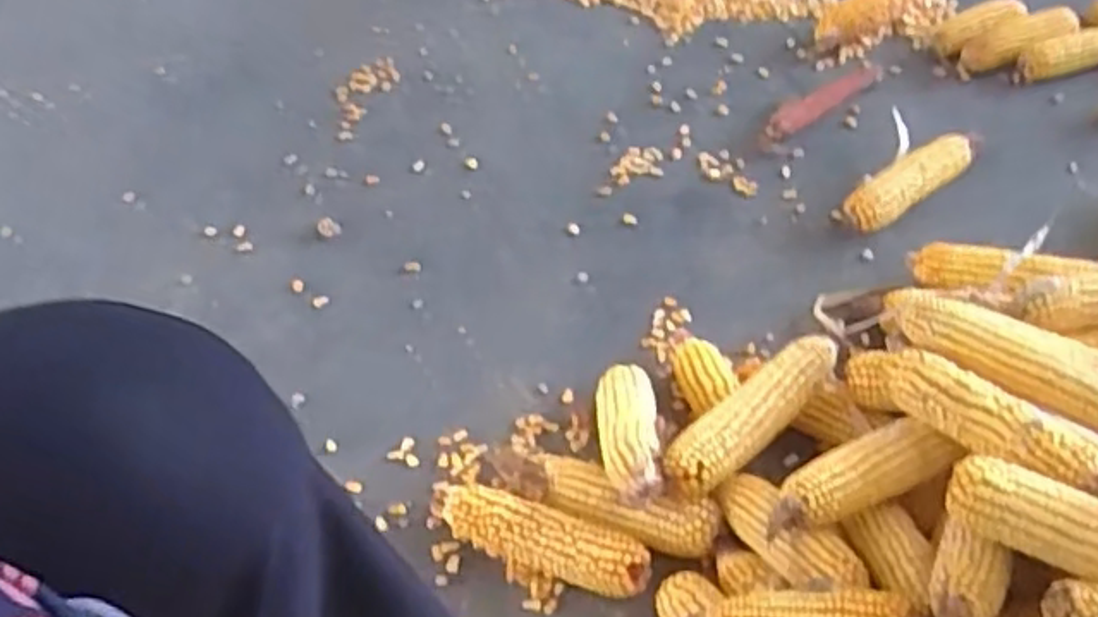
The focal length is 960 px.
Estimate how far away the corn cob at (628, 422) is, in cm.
78.4
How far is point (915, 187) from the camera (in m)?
1.00
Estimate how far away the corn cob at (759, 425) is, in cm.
77.4
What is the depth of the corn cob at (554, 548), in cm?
74.7
